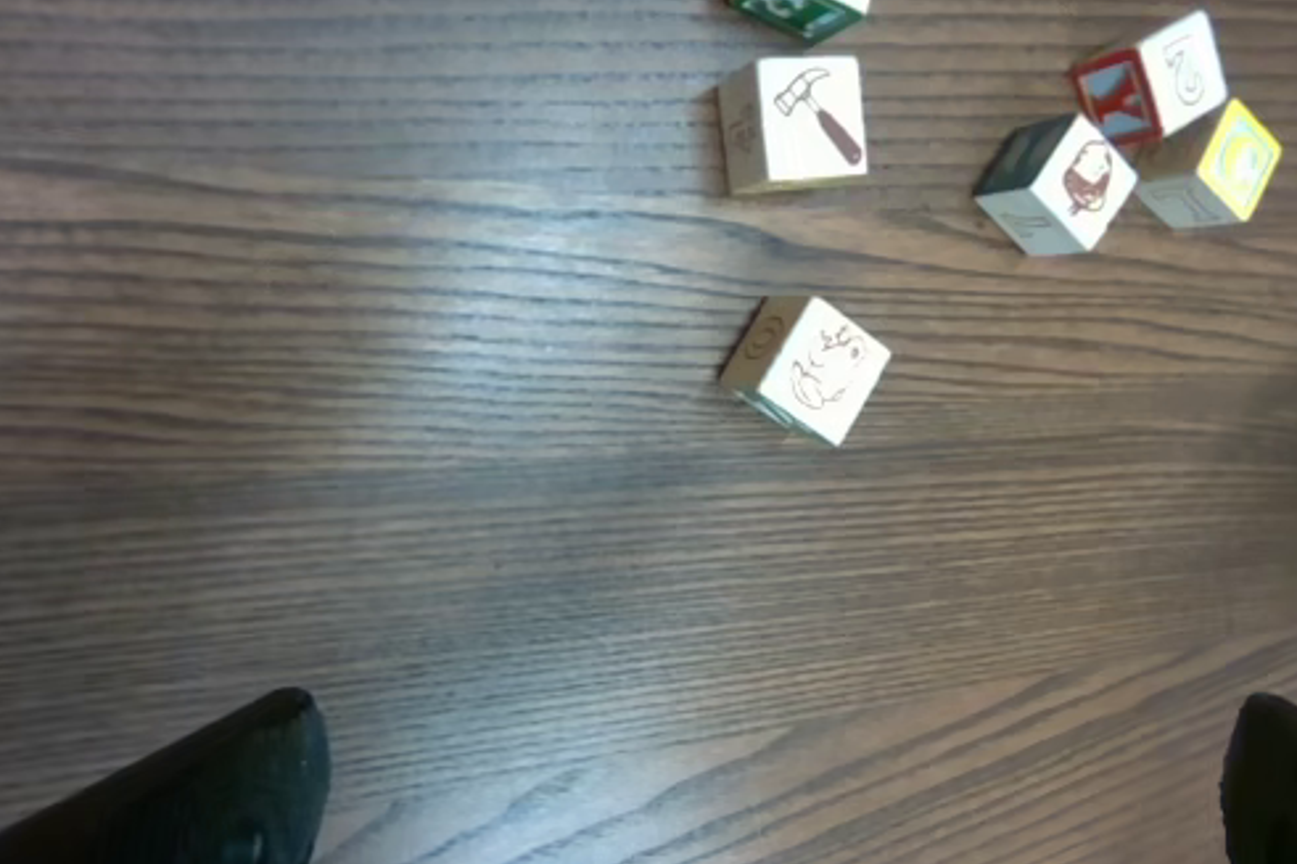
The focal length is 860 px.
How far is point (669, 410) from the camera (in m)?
0.246
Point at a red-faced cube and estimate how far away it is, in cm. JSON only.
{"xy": [1150, 85], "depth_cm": 26.0}
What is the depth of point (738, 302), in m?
0.249
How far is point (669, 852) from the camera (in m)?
0.265
